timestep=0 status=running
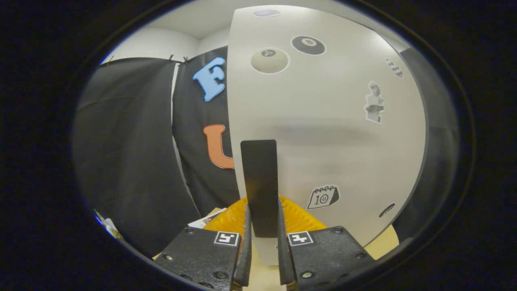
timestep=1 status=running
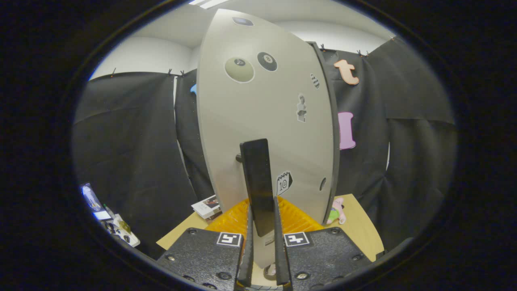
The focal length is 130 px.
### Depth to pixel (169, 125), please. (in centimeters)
about 92.1 cm

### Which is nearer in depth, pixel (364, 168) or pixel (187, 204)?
pixel (364, 168)

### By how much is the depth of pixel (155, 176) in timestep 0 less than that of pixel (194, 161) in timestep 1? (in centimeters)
37.9 cm

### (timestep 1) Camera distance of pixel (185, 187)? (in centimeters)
about 101.3 cm

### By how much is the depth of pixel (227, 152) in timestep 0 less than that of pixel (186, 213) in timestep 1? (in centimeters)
15.6 cm

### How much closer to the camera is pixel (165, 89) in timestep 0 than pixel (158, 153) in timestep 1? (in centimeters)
11.0 cm

